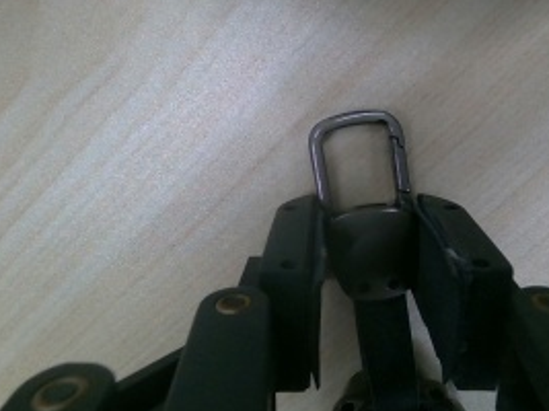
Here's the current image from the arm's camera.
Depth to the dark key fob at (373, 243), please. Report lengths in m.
roughly 0.086 meters
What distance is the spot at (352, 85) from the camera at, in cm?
roughly 10.1 centimeters
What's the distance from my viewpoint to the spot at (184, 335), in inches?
roughly 4.7 inches
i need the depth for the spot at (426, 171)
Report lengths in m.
roughly 0.104 meters
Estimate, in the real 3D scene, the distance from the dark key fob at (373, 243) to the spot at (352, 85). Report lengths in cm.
roughly 3.8 centimeters
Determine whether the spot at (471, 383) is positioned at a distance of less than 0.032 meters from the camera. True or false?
false
